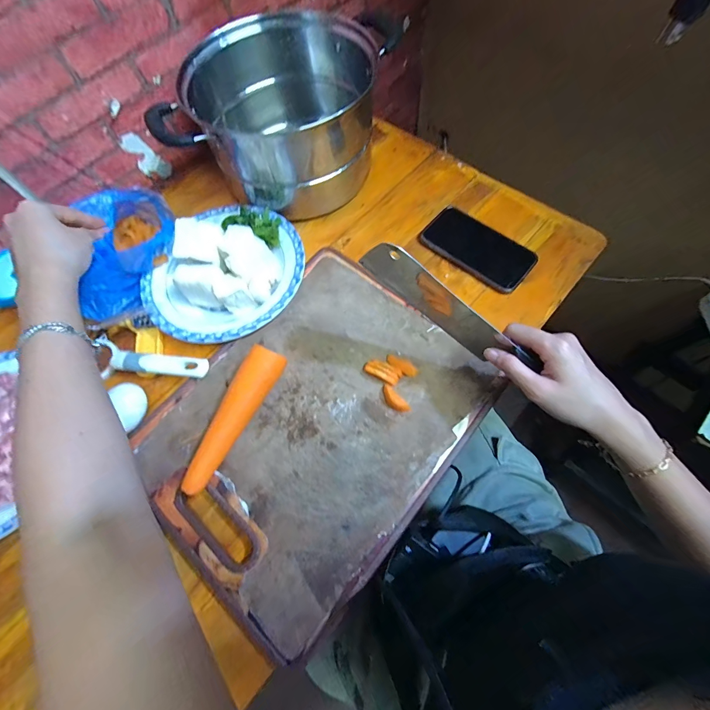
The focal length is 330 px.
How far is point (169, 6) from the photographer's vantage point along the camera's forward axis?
0.42 metres

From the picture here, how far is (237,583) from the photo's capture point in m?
0.32

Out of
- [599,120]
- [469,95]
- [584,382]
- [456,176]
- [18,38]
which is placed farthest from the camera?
[469,95]

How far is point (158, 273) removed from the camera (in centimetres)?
46.1

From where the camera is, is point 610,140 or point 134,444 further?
point 610,140

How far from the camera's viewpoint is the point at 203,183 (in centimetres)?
57.1

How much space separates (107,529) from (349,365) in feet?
0.86

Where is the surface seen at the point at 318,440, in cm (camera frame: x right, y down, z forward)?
(-4.0, 9.5, 36.6)

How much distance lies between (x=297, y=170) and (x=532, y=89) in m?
0.71

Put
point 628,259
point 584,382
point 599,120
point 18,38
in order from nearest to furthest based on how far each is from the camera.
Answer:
point 584,382 → point 18,38 → point 599,120 → point 628,259

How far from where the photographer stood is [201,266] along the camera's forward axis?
427 millimetres

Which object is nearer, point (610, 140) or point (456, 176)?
point (456, 176)

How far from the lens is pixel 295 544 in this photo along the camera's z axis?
0.33m

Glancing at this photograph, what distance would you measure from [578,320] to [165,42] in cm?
112.5

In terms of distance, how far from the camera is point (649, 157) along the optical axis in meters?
0.62

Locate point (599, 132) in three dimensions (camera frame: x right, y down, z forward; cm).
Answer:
(51.0, -46.5, 69.2)

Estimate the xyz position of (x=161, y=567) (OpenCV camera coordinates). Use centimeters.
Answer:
(-11.4, 12.5, 19.5)

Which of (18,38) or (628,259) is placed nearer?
(18,38)

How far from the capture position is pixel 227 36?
1.331 ft

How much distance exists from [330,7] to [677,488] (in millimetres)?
837

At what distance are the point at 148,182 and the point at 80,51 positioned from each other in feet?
0.53

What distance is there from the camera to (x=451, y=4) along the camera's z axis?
0.81m

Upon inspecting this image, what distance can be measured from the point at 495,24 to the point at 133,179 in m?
0.87
